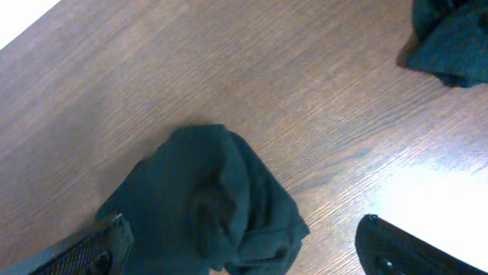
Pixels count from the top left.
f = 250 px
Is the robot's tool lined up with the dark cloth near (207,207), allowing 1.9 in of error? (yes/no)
No

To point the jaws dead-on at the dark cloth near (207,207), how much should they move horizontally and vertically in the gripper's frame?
1.2 in to the left, 3.2 in down

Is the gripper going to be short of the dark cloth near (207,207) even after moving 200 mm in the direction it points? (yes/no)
No

